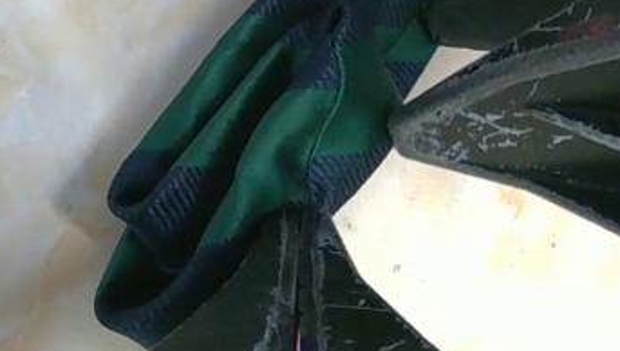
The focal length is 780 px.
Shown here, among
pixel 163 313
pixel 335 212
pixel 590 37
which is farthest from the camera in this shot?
pixel 335 212

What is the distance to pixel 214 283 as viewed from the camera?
132 millimetres

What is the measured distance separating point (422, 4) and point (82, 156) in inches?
3.09

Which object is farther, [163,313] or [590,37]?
[163,313]

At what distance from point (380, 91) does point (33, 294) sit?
0.250 feet

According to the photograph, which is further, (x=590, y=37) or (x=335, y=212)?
(x=335, y=212)

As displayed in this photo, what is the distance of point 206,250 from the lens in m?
0.132

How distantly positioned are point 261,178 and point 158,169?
19 mm

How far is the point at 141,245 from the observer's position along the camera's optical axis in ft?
0.451

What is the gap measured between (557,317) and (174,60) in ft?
0.415

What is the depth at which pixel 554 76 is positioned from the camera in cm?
12.5

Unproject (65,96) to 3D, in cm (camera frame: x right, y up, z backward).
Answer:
(-4.3, 1.4, -13.5)

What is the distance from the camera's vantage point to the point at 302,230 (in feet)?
0.450

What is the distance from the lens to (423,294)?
0.603ft

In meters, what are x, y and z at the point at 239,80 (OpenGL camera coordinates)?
(-0.013, 0.018, -0.146)

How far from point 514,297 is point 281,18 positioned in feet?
0.323

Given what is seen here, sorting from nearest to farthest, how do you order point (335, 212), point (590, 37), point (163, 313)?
point (590, 37) → point (163, 313) → point (335, 212)

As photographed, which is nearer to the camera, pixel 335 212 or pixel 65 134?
pixel 65 134

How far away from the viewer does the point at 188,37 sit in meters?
0.147

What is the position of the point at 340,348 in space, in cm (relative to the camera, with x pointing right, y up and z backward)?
(0.3, -1.9, -8.7)

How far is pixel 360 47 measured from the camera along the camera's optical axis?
156 millimetres

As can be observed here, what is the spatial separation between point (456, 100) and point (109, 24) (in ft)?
0.208

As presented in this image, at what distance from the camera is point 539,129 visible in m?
0.137
